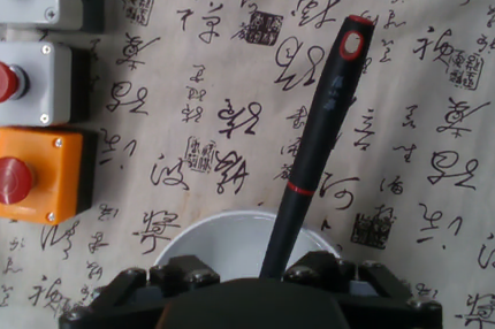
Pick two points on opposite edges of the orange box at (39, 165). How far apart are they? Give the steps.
Actual size: about 8.1 cm
Endpoints: (35, 222), (42, 129)
Size in the image = sqrt((42 - 35)^2 + (222 - 129)^2) = 93 px
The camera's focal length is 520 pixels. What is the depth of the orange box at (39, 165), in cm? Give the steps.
Depth = focal length * actual size / size in the image = 520 * 8.1 / 93 = 45.3 cm
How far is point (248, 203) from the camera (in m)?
0.488
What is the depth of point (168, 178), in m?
0.499
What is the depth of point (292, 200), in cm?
37.0
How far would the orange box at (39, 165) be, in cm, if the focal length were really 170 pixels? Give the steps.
Depth = focal length * actual size / size in the image = 170 * 8.1 / 93 = 14.8 cm
